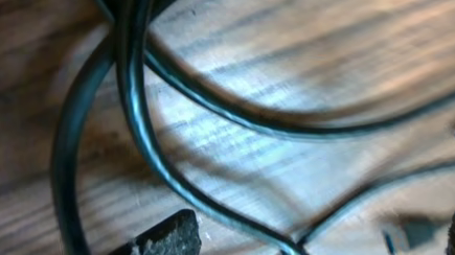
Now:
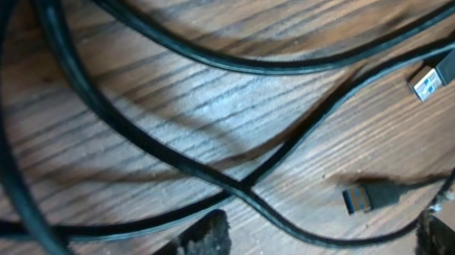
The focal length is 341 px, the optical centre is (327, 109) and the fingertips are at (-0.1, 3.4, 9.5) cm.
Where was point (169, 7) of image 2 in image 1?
[238, 63]
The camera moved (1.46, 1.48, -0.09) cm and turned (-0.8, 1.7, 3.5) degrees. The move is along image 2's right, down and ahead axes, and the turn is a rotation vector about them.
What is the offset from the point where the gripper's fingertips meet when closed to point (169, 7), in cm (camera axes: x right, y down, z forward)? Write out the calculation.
Match in image 1: (238, 63)
Lens distortion: small
With the camera's turn undone = (238, 63) rotated by (0.8, -1.7, -3.5) degrees = (224, 64)
Shift in y = 64 - 7 = 57 px
Pixels from centre = 64 - 109 = -45 px
Depth = (focal length * move down - pixels from centre * move ahead) / shift = (341 * 1.48 - (-45) * (-0.09)) / 57 = (504.68 - 4.05) / 57 = 500.63 / 57 = 8.8 cm
Right of the camera = (x - centre x) * depth / focal length = (169 - 327) * 8.8 / 341 = -4.1 cm
Down from the camera = (y - centre y) * depth / focal length = (7 - 109) * 8.8 / 341 = -2.6 cm
From the fingertips = (right, down, depth) - fingertips = (-4.1, -2.6, 8.8) - (-0.1, 3.4, 9.5) = (-4.0, -6.0, -0.7) cm
If I closed now, would that point be between the fingertips? no
